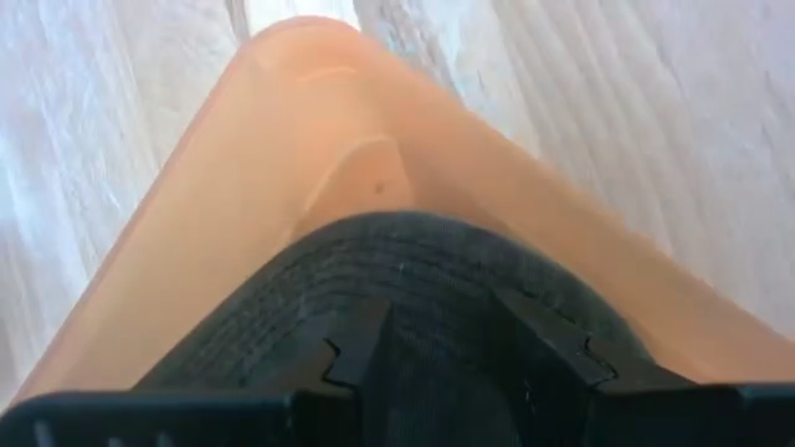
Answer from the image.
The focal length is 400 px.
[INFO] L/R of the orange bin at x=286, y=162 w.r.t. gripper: left
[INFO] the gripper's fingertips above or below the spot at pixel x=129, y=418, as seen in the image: above
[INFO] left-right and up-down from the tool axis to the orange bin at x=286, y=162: left: 0.053m; up: 0.027m
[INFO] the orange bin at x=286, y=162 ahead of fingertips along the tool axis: 0.053m
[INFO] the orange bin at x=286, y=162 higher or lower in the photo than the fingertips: higher
